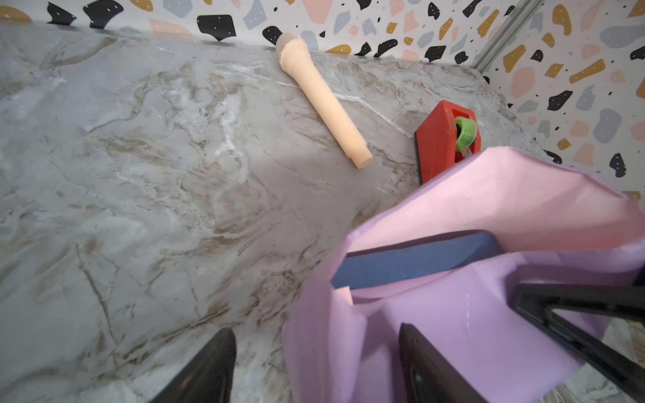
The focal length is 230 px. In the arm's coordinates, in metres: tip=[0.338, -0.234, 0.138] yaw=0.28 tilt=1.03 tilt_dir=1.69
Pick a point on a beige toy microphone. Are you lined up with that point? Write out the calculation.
Beige toy microphone: pixel (292, 49)
Where the gripper would land, going straight down: (278, 352)
Error right in the image ≈ -0.016 m (measured parallel to the ground, though from here the point appears right of the landing spot)
Error up in the image ≈ 0.363 m
Image right, in the arm's axes = (cos(yaw), sin(yaw)) = (cos(0.28), sin(0.28)) = (0.961, 0.276)
Image up, in the arm's axes = (-sin(yaw), cos(yaw)) = (-0.276, 0.961)
Move = error right · image right + error up · image up = -0.016 · (0.961, 0.276) + 0.363 · (-0.276, 0.961) = (-0.116, 0.344) m
Target = tip + move = (0.338, -0.234) + (-0.116, 0.344) = (0.222, 0.110) m
Length of the move = √((-0.116)² + 0.344²) = 0.363 m
Lined up (within 0.02 m)? 0.363 ≥ 0.02, so no
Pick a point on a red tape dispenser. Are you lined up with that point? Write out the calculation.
Red tape dispenser: pixel (446, 136)
Where the gripper would land, going straight down: (278, 352)
Error right in the image ≈ 0.200 m
Error up in the image ≈ 0.236 m
Image right, in the arm's axes = (cos(yaw), sin(yaw)) = (cos(0.28), sin(0.28)) = (0.961, 0.276)
Image up, in the arm's axes = (-sin(yaw), cos(yaw)) = (-0.276, 0.961)
Move = error right · image right + error up · image up = 0.200 · (0.961, 0.276) + 0.236 · (-0.276, 0.961) = (0.127, 0.282) m
Target = tip + move = (0.338, -0.234) + (0.127, 0.282) = (0.465, 0.048) m
Length of the move = √(0.127² + 0.282²) = 0.309 m
Lined up (within 0.02 m)? 0.309 ≥ 0.02, so no
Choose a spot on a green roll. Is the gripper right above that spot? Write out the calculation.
Green roll: pixel (467, 125)
Where the gripper would land, going straight down: (278, 352)
Error right in the image ≈ 0.221 m
Error up in the image ≈ 0.243 m
Image right, in the arm's axes = (cos(yaw), sin(yaw)) = (cos(0.28), sin(0.28)) = (0.961, 0.276)
Image up, in the arm's axes = (-sin(yaw), cos(yaw)) = (-0.276, 0.961)
Move = error right · image right + error up · image up = 0.221 · (0.961, 0.276) + 0.243 · (-0.276, 0.961) = (0.145, 0.295) m
Target = tip + move = (0.338, -0.234) + (0.145, 0.295) = (0.483, 0.061) m
Length of the move = √(0.145² + 0.295²) = 0.329 m
Lined up (within 0.02 m)? 0.329 ≥ 0.02, so no
